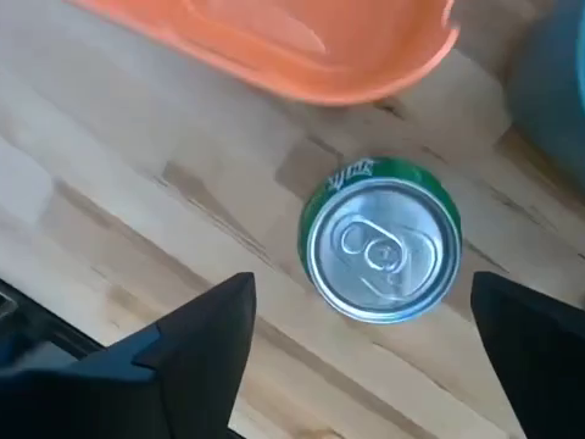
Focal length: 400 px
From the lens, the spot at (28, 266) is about 30.7 cm away.
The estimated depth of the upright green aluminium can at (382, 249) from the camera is 13.9 cm.
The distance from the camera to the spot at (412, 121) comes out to 23.9 cm.
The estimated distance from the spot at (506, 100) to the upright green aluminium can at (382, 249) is 15.5 cm.
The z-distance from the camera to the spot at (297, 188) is 26.1 cm.
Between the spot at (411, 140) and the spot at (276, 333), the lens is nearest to the spot at (411, 140).
